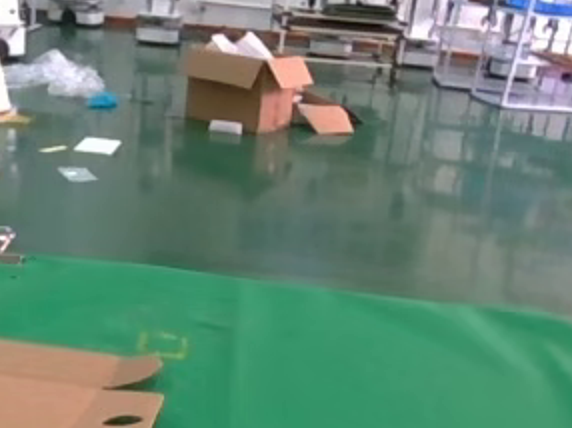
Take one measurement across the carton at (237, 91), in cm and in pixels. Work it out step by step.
Real size ≈ 58.5 cm
Edge pixels: (188, 86), (293, 97)
Size in pixels = √((293 − 188)² + (97 − 86)²) = 106 px
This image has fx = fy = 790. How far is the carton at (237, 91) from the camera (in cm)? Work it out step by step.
Distance from the camera = focal length × real size ÷ size in pixels = 790 × 58.5 ÷ 106 = 436.0 cm
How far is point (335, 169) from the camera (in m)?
3.950
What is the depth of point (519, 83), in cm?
536.7
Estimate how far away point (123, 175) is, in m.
3.580
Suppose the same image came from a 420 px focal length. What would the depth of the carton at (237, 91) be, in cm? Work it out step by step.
Distance from the camera = focal length × real size ÷ size in pixels = 420 × 58.5 ÷ 106 = 231.8 cm
